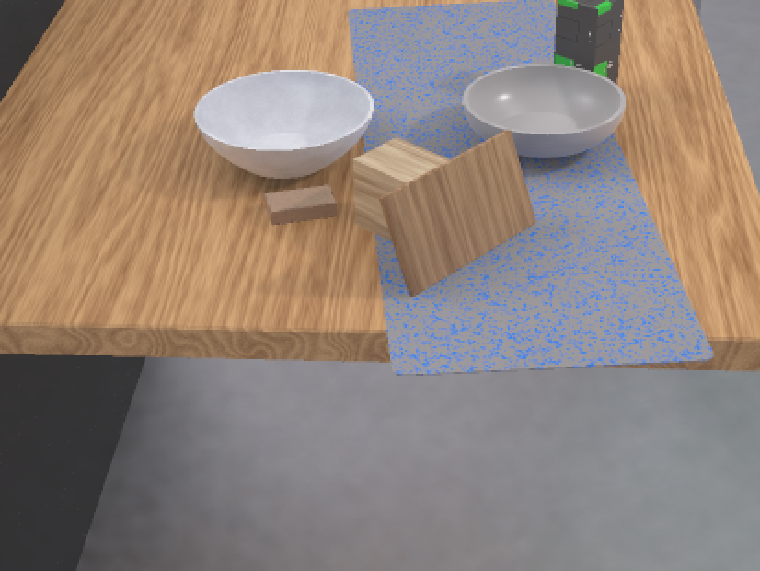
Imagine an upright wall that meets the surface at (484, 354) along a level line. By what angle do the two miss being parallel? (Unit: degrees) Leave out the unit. 90
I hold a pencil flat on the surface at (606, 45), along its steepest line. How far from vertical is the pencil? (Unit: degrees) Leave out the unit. 0
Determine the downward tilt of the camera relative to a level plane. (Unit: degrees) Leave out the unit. 34
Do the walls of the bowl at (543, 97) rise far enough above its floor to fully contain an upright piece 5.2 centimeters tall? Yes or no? No
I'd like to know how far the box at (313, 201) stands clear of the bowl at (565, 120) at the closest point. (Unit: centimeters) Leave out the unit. 13.7
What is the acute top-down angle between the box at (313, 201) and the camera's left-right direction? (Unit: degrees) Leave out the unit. 13
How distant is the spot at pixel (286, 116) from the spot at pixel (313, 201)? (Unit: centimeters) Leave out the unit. 15.6
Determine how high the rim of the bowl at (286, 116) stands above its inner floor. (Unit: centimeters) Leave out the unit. 4.4
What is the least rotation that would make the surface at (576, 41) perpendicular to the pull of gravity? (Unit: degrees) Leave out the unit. 90
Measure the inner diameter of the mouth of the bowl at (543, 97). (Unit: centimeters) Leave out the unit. 12.9
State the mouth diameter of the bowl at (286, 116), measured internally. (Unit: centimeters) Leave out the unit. 14.8
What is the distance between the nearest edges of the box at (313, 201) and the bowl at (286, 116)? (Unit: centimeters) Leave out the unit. 2.0
